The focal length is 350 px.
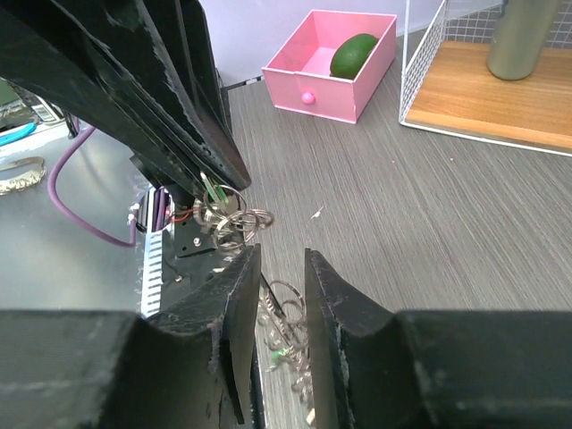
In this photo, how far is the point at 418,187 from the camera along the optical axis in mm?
438

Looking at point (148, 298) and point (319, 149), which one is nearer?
point (148, 298)

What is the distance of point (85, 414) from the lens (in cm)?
2.9

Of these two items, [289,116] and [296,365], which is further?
[289,116]

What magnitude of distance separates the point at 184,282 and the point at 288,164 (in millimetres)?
217

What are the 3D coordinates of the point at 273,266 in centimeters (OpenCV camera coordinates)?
(-1.7, 6.4, 42.5)

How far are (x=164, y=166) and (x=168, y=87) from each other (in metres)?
0.032

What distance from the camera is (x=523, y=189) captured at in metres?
0.404

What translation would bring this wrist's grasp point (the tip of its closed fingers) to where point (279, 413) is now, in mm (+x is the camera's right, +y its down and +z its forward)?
(-5, 175, 187)

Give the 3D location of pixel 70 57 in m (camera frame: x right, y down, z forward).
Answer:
(-0.058, -0.042, 0.092)

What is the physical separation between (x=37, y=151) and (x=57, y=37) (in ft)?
2.409

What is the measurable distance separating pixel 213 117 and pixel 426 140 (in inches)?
15.95

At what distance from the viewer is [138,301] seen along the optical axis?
43.8 centimetres

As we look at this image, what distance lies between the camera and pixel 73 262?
499 mm

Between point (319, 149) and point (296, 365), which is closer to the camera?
point (296, 365)

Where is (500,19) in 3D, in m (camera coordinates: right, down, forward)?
(0.275, -0.252, 0.447)

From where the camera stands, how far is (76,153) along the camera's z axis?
64.4 centimetres

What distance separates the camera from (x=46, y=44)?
8.7cm

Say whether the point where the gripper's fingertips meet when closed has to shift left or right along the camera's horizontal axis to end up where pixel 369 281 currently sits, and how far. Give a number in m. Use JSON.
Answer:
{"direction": "right", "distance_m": 0.094}

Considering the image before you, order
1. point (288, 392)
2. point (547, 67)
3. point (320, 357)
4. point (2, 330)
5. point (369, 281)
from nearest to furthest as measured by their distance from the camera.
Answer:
point (2, 330) → point (320, 357) → point (288, 392) → point (369, 281) → point (547, 67)

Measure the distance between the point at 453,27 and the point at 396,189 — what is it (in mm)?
317

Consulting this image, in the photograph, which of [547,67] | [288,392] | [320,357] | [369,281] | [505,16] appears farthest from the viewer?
[547,67]

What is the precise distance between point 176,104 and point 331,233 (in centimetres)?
33.8

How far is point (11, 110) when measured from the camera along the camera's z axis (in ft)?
2.605

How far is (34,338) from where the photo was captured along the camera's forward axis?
0.033m

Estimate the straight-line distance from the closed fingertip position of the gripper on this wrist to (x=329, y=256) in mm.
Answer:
272

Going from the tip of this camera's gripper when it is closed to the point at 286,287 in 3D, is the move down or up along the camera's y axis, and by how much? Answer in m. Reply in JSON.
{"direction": "down", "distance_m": 0.067}
